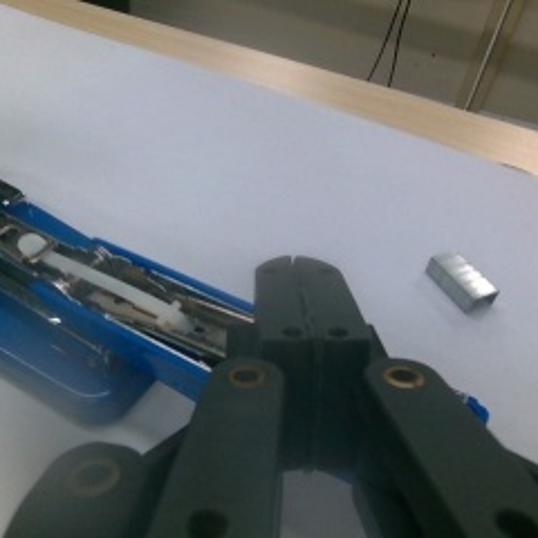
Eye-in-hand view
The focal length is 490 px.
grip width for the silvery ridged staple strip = 0.6 inches
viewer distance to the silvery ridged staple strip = 7.0 inches
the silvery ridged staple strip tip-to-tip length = 1.0 inches
